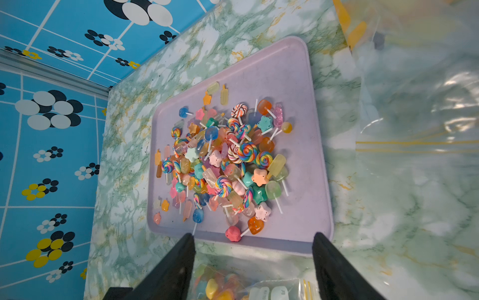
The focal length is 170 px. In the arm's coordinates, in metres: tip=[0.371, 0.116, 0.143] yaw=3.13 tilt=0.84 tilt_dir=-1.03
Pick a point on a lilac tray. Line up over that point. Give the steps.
Lilac tray: at (272, 75)
Spot straight below the gripper: (303, 213)
Offset right in the picture ≈ -0.034 m
Offset up in the picture ≈ 0.185 m
Picture right, in the arm's axes = (cos(yaw), sin(yaw)) = (cos(3.13), sin(3.13)) = (-1.000, 0.012)
Picture up, in the arm's axes = (-sin(yaw), cos(yaw)) = (-0.012, -1.000)
Move = offset right · picture right + offset up · picture up = -0.034 · (-1.000, 0.012) + 0.185 · (-0.012, -1.000) = (0.032, -0.185) m
Goal = tip + move = (0.371, 0.116) + (0.032, -0.185) = (0.403, -0.069) m
Length of the move = √(0.032² + (-0.185)²) = 0.188 m
Already lined up (within 0.02 m)? 0.188 ≥ 0.02, so no
